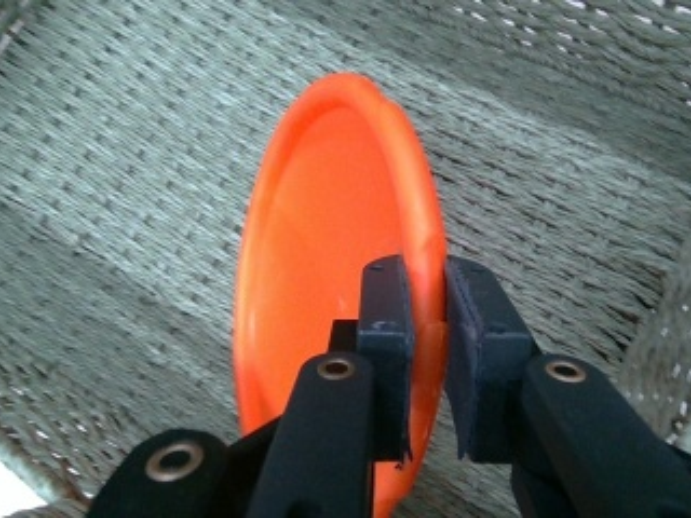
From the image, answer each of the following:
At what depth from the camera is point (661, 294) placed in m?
0.19

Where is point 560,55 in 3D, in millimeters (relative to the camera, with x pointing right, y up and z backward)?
(101, 96, -214)

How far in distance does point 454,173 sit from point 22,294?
0.23 meters

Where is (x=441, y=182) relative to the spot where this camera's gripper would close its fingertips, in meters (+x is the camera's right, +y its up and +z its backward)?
(0.030, 0.043, -0.109)

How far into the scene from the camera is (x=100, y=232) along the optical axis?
25.2 cm

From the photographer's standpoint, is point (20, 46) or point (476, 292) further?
point (20, 46)

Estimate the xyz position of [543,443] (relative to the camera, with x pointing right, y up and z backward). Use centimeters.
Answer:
(2.6, -2.4, -5.9)

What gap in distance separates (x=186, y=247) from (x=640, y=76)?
0.742 ft

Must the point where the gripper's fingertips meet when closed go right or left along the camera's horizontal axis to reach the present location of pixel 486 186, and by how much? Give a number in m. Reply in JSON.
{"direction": "right", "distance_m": 0.050}

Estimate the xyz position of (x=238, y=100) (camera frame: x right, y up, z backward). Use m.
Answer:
(-0.056, 0.084, -0.253)

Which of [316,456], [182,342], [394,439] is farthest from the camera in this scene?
[182,342]

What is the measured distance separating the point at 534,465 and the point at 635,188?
0.18 meters

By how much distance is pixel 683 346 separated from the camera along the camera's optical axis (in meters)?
0.15

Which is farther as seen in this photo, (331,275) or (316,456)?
(331,275)

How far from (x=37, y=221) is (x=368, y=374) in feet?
0.85

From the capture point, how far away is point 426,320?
9.1 centimetres

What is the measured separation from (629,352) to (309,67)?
20.5 cm

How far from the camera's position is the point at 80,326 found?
0.24 meters

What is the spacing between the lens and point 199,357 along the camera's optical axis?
0.23 meters

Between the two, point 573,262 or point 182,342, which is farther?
point 182,342

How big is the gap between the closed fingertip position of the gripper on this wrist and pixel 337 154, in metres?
0.09

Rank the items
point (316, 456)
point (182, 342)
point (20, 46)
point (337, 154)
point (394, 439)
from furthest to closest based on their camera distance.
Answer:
point (20, 46) → point (182, 342) → point (337, 154) → point (394, 439) → point (316, 456)

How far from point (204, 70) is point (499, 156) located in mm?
166

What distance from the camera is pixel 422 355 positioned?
89 mm

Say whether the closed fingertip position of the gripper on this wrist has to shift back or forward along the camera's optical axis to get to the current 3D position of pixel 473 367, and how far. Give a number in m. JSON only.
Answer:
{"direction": "back", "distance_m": 0.039}

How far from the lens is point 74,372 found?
238 millimetres

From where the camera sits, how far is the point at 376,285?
90 millimetres
